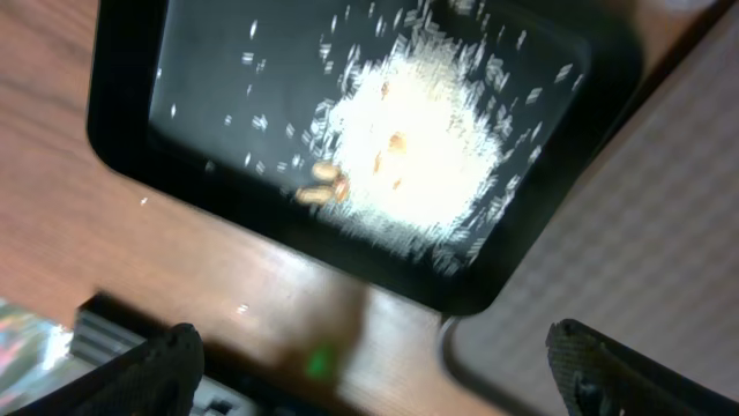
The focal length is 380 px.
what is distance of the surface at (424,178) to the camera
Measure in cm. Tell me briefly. Seen from the camera, the surface at (424,178) lies at a depth of 24.6 centimeters.
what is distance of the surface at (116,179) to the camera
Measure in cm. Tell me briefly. Seen from the camera, the surface at (116,179) lies at a depth of 28.2 centimeters.
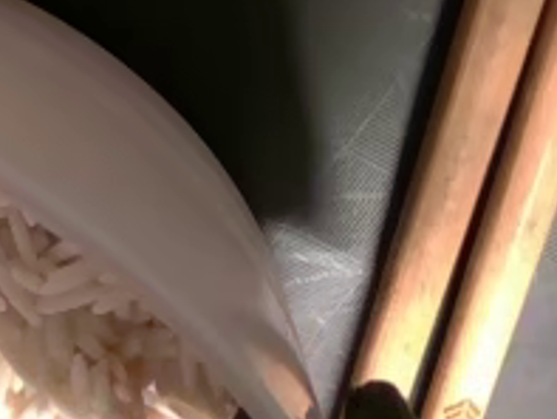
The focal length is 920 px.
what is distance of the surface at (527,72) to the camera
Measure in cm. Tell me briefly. Seen from the camera, the surface at (527,72) lies at a depth of 10.0 centimeters.
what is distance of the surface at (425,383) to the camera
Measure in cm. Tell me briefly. Seen from the camera, the surface at (425,383) lies at a depth of 12.4 centimeters.
